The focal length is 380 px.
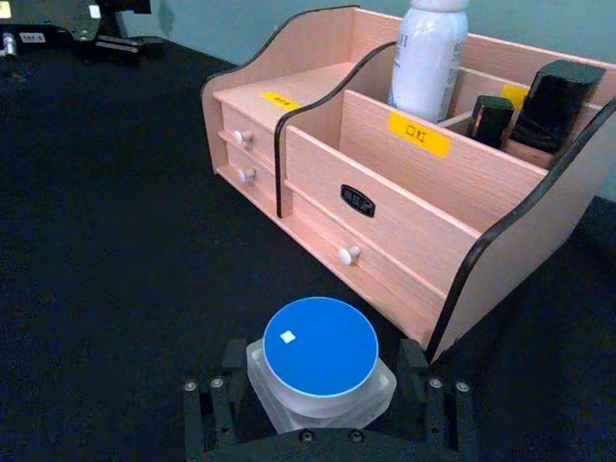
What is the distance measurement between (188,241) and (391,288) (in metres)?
0.169

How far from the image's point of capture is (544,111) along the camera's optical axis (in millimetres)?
208

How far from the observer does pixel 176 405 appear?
0.211 metres

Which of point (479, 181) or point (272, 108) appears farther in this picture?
point (272, 108)

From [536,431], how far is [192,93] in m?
0.567

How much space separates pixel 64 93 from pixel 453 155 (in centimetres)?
57.5

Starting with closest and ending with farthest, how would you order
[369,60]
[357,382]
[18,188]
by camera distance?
[357,382] < [369,60] < [18,188]

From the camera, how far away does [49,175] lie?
1.276 ft

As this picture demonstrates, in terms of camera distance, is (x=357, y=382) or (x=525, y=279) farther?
(x=525, y=279)

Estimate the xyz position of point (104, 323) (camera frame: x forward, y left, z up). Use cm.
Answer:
(25.2, 13.5, -6.2)

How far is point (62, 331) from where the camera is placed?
0.247 m

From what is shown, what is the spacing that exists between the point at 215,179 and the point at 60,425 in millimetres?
248

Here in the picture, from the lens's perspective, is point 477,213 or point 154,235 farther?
point 154,235

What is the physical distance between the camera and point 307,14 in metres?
0.363

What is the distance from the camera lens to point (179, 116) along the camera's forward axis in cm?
50.4

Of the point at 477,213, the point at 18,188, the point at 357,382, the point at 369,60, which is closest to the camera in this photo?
the point at 357,382

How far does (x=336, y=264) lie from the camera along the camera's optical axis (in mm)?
286

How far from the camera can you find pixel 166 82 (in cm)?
60.7

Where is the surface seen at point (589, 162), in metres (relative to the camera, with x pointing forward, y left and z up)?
(0.217, -0.164, 0.040)

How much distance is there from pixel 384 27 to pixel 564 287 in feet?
0.933

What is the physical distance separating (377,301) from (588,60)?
0.220 metres

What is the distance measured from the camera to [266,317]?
258 mm

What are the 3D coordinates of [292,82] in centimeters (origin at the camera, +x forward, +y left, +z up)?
(36.7, 1.3, 14.5)
